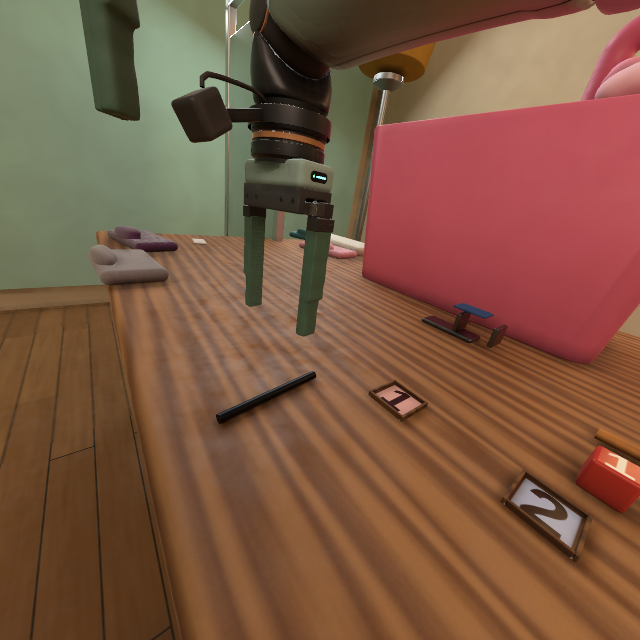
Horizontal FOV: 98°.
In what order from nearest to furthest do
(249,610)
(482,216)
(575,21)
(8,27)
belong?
(249,610), (482,216), (8,27), (575,21)

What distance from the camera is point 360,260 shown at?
1366mm

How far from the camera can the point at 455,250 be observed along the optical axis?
2.437 feet

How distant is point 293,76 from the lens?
204 millimetres

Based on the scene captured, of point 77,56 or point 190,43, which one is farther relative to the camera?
point 190,43

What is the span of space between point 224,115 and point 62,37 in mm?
2630

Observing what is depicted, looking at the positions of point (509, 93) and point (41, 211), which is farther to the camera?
point (509, 93)

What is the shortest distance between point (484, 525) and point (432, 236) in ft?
2.321

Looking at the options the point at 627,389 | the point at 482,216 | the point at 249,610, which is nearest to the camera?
the point at 249,610

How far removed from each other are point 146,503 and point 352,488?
111.5cm

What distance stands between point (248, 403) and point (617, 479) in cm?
39.2

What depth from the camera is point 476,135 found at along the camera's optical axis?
64.7 cm

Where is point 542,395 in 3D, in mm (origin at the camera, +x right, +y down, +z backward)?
(375, 127, -463)

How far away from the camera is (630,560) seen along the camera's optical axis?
238 millimetres

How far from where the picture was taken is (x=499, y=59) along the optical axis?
2284mm

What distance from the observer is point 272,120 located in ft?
0.668

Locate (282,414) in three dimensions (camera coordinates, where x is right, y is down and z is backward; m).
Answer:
(-0.046, 0.116, -0.336)

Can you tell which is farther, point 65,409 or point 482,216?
point 65,409

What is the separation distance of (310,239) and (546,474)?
36.8cm

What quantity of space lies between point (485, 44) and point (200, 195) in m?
2.777

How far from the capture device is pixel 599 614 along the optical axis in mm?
200

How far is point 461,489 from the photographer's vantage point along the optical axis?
0.278m

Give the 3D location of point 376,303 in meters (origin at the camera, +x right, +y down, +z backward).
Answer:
(0.161, -0.047, -0.783)
